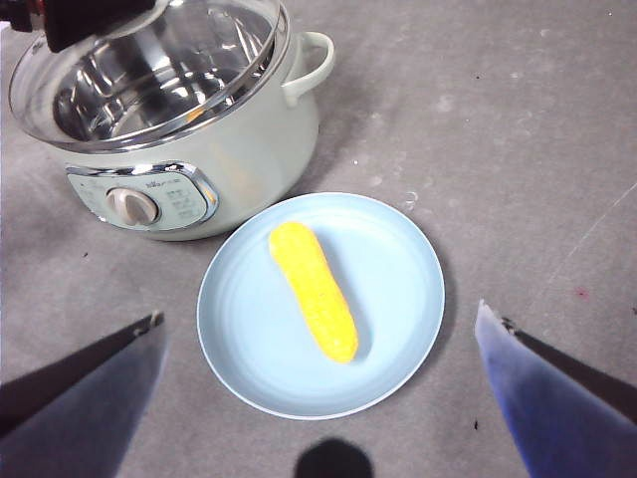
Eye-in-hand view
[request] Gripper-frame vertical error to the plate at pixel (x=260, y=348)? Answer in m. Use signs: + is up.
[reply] -0.141
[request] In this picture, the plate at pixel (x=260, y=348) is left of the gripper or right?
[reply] left
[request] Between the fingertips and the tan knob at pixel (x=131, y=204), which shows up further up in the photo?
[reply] The tan knob at pixel (x=131, y=204)
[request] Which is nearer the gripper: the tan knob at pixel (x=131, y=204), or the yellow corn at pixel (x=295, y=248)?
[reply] yellow corn
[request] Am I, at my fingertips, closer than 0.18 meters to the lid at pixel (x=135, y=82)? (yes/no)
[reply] No
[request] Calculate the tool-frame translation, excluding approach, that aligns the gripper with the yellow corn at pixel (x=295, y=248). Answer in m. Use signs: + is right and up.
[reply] -0.025, -0.069
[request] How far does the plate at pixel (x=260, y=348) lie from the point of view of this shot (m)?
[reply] 0.361
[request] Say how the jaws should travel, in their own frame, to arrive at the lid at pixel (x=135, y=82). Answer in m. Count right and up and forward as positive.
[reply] -0.201, 0.053, 0.390
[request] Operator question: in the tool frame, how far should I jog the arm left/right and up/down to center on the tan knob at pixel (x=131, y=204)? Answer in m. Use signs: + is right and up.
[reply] -0.154, -0.033
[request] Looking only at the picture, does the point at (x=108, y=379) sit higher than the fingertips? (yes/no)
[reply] No
